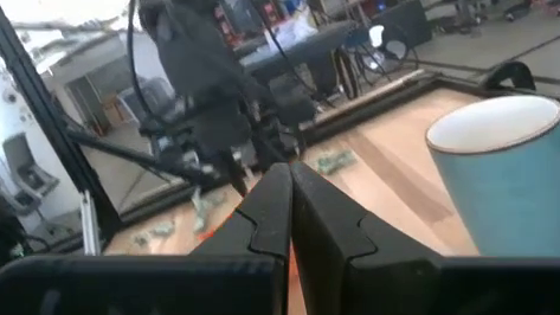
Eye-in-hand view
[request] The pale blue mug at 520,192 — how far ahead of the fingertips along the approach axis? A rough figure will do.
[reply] 13 centimeters
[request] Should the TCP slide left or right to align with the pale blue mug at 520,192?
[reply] right
